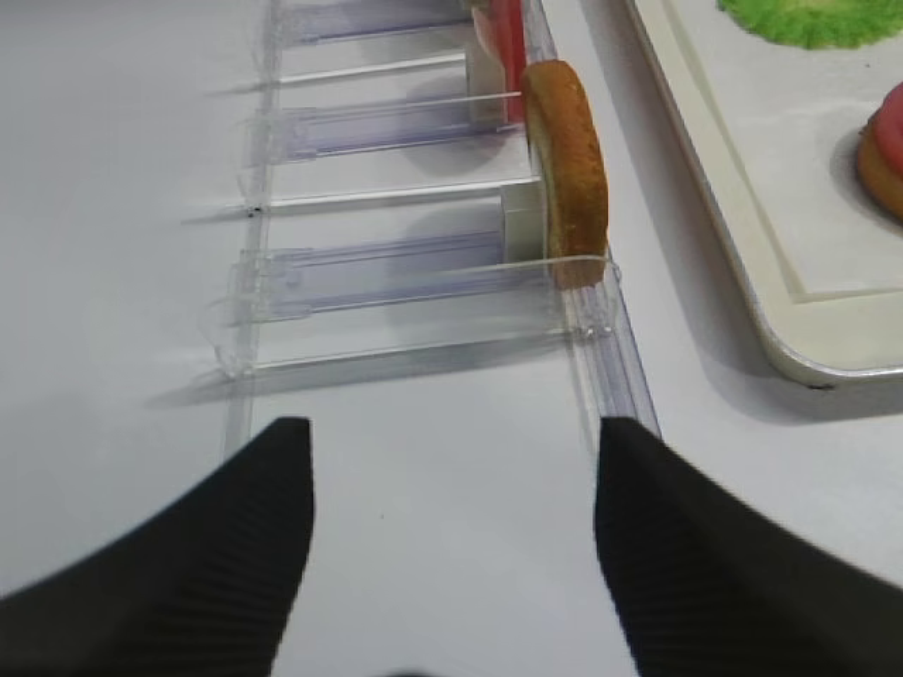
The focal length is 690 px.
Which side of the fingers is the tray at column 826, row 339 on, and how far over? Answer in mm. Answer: Right 167 mm.
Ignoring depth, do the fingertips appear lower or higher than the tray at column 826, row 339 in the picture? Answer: Lower.
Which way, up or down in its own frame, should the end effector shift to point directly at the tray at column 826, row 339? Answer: Down.
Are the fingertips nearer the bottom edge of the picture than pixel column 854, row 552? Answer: No.
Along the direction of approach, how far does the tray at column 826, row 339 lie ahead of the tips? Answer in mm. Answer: 179 mm.
